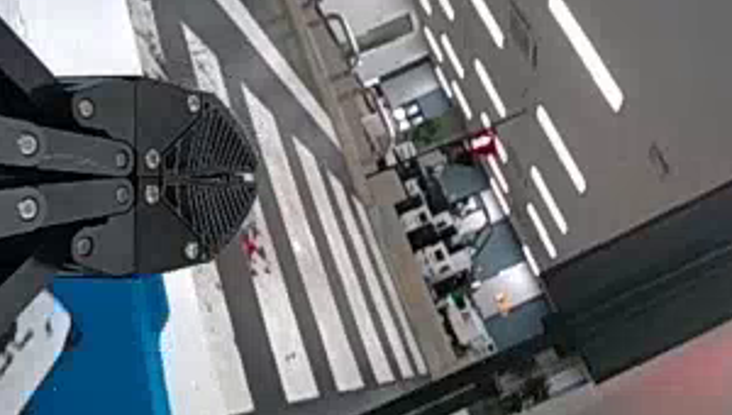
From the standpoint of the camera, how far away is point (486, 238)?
893.9 centimetres

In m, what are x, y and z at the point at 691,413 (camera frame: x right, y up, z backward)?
(1.200, -0.763, -1.874)

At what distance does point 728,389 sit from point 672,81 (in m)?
2.288

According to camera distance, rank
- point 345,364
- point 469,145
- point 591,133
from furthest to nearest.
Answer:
1. point 469,145
2. point 591,133
3. point 345,364

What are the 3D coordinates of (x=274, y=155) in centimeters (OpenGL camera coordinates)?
(-65.8, 39.0, -395.5)

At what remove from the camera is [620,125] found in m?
4.464

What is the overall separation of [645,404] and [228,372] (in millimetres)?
1568

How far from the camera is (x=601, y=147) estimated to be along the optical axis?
5.169m

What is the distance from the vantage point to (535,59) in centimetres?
596.5

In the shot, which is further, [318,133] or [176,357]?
[318,133]

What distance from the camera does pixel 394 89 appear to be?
27.350ft

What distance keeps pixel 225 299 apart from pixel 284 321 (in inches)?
23.11

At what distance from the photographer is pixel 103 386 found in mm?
294

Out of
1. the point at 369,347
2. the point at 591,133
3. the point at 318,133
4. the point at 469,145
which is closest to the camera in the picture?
the point at 369,347

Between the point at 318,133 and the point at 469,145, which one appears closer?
the point at 318,133

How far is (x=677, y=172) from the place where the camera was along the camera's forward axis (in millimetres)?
3825

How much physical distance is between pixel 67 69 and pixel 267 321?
228.0cm

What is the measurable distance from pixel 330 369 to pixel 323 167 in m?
2.766

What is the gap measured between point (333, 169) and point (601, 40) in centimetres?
312.8

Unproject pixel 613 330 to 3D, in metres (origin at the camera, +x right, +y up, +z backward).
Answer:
(0.682, -0.340, -1.414)

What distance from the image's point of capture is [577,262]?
5.016 feet

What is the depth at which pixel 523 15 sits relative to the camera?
5728 millimetres

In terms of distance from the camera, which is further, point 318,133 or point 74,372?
point 318,133
